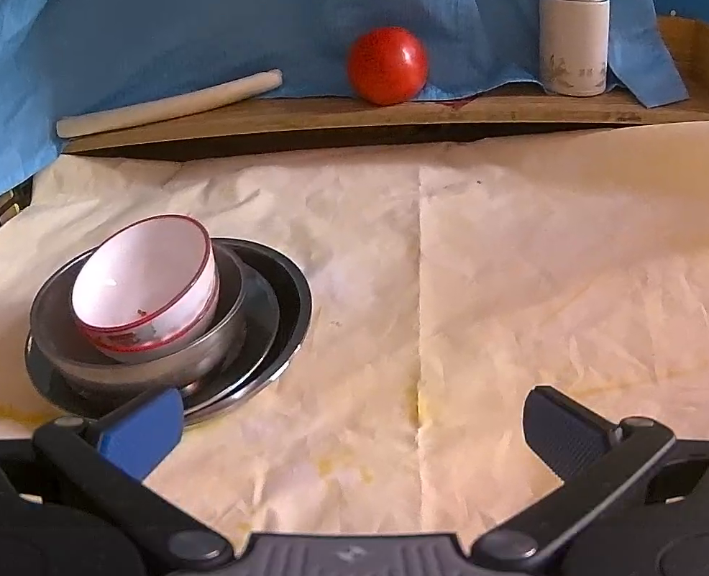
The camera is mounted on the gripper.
Q: Find a paper-covered table and give the pixel.
A: (563, 295)
Q: Find a steel bowl and give the pixel.
A: (196, 345)
Q: Does the camera see pixel (483, 134) at a greater distance than pixel (464, 292)? Answer yes or no.
A: yes
Q: what depth is the red tomato at
Reply in plain English.
A: The range from the camera to the red tomato is 41.9 centimeters.
Q: Pixel (516, 145) is how far from the camera? Reply in plain English.
A: From the lens, pixel (516, 145) is about 46.2 centimeters away.
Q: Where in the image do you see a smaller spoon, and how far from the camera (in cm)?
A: The camera can't see the smaller spoon from here.
